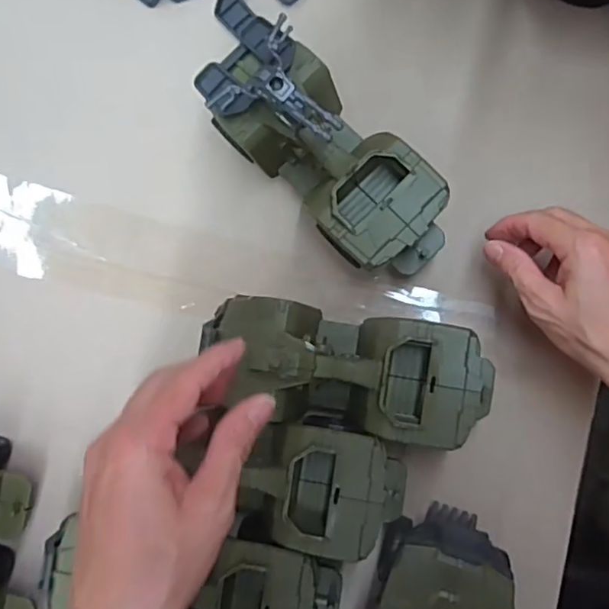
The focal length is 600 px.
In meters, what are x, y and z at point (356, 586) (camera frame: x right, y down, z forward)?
(0.037, 0.204, 0.442)

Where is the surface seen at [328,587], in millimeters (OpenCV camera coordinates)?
(16, 192, 415)

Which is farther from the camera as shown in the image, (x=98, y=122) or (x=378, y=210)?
(x=98, y=122)

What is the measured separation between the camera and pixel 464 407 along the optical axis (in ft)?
1.238

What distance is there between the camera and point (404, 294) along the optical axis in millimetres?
451

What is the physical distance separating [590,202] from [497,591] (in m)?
0.280

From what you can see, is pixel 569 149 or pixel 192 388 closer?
pixel 192 388

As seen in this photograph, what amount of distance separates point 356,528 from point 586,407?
19.6cm

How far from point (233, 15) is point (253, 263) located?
0.201 meters

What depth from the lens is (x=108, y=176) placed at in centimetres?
50.6

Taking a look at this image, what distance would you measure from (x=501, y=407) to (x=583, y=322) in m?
0.124

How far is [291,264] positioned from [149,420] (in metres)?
0.224

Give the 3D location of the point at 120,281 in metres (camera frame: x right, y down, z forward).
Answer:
(-0.150, -0.019, 0.488)

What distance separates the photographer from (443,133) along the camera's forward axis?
45.9 centimetres

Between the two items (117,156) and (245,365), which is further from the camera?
(117,156)

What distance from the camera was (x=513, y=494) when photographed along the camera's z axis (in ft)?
1.420

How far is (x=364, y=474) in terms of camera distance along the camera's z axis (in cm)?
38.3

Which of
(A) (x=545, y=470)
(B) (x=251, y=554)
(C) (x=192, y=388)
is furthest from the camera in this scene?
(A) (x=545, y=470)

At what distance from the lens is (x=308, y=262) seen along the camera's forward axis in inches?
18.13

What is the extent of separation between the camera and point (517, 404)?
441 mm

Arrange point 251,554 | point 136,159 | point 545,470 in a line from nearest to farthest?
point 251,554 → point 545,470 → point 136,159

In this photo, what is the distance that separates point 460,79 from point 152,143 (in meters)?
0.258

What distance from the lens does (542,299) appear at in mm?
356
